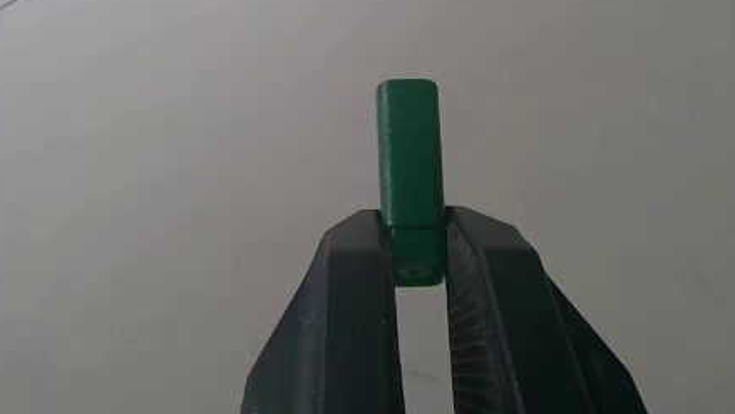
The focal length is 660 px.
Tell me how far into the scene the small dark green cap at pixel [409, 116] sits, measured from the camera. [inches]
It's roughly 4.1 in from the lens.

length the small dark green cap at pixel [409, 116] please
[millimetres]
Maybe 33 mm.

